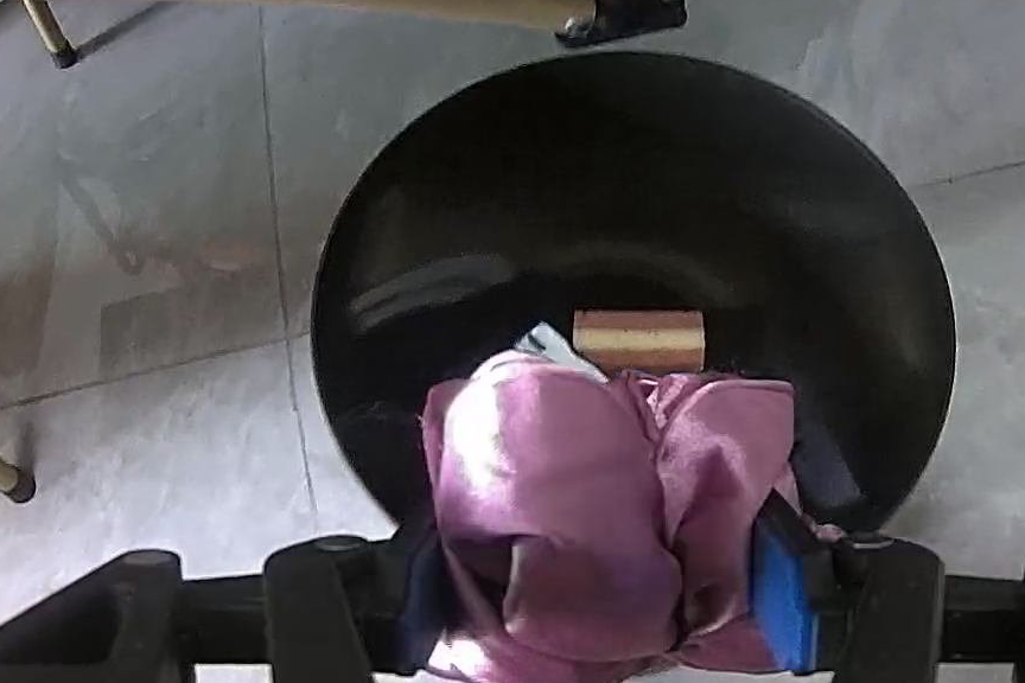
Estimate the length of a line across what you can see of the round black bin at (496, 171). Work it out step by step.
Actual span: about 21.8 cm
Edges: (316, 281), (950, 294)
Apparent span = sqrt((950 - 316)^2 + (294 - 281)^2) = 634 px
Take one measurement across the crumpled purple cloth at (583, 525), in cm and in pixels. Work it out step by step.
Actual span: about 4.9 cm
Edges: (433, 530), (756, 521)
Apparent span = sqrt((756 - 433)^2 + (530 - 521)^2) = 323 px
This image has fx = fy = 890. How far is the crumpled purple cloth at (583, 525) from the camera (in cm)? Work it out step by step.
Depth = focal length * actual span / apparent span = 890 * 4.9 / 323 = 13.5 cm
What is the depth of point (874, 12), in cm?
76.4
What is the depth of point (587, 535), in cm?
12.2
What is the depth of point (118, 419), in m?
0.539
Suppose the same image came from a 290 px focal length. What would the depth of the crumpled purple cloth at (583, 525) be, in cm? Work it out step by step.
Depth = focal length * actual span / apparent span = 290 * 4.9 / 323 = 4.4 cm
